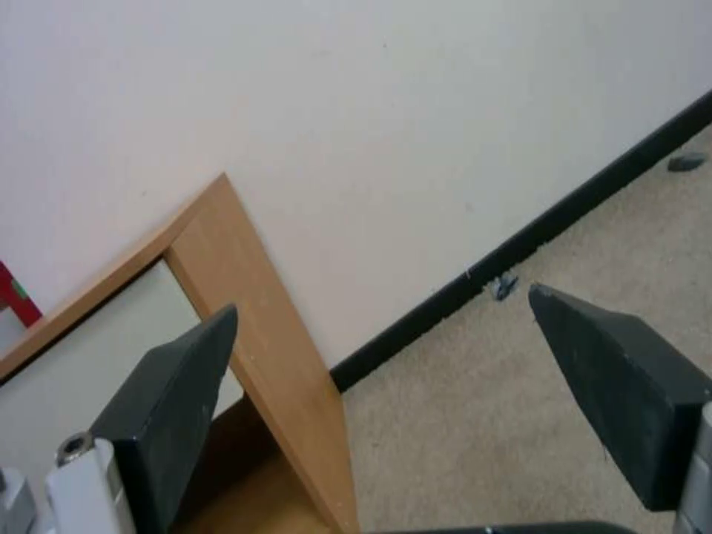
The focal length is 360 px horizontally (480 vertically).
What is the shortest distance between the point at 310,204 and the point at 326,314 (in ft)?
0.64

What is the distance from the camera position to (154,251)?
1.243 ft

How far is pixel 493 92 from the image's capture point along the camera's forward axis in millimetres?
747

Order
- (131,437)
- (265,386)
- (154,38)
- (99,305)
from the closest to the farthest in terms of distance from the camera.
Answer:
(131,437) < (99,305) < (265,386) < (154,38)

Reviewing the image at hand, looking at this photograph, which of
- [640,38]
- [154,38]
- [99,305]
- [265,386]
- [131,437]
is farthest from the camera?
[640,38]

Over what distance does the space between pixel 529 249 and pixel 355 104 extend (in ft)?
1.58

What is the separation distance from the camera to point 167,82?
64.8 centimetres

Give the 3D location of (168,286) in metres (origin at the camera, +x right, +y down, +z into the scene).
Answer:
(-0.203, 0.016, 0.395)

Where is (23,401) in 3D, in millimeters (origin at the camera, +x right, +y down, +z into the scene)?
(-366, 112, 397)

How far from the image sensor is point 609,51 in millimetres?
762

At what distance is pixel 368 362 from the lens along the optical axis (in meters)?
0.86

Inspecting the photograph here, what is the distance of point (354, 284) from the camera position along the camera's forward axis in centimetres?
81.0

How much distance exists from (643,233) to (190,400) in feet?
2.82

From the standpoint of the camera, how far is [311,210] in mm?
750

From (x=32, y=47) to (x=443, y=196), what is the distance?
77.1cm

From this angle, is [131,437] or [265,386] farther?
[265,386]

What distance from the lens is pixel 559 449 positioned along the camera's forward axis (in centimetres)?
51.1

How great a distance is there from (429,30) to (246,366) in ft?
1.88

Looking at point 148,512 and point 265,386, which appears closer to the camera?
point 148,512

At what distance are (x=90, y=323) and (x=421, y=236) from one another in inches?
24.05

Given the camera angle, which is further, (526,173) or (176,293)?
(526,173)

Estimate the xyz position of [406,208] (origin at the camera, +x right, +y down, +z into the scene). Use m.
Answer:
(0.110, -0.095, 0.784)

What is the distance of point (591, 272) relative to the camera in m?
0.70
